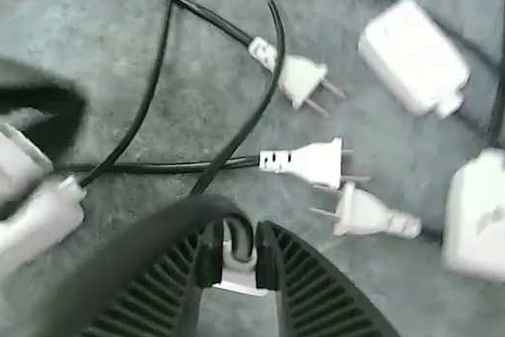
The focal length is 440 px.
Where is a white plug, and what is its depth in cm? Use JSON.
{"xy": [488, 231], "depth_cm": 19.0}
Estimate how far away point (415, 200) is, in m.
0.215
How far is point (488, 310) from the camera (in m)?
0.205
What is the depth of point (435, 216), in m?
0.214
